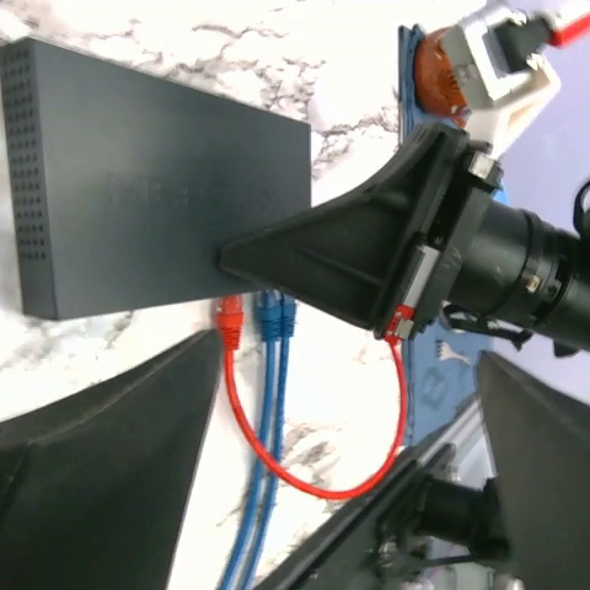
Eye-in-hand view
Side to side, the width of the box is about 3.8 in.
Of the two, the red plug and the box, the farther is the red plug.
